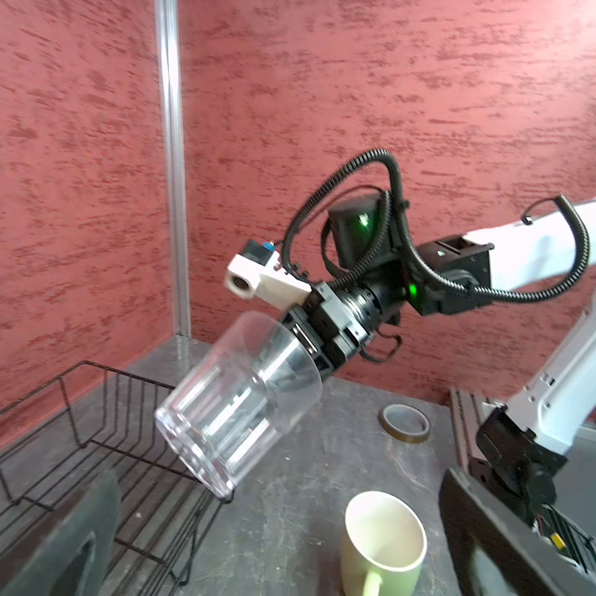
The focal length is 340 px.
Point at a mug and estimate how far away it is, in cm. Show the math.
Position in the image: (386, 539)
Edges: (342, 543), (426, 543)
Span in the image = 426 − 342 = 84 px
Actual span ≈ 8.5 cm
Depth = focal length × actual span / span in the image = 340 × 8.5 / 84 = 34.4 cm
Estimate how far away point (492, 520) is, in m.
0.074
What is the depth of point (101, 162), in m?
0.668
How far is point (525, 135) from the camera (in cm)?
60.2
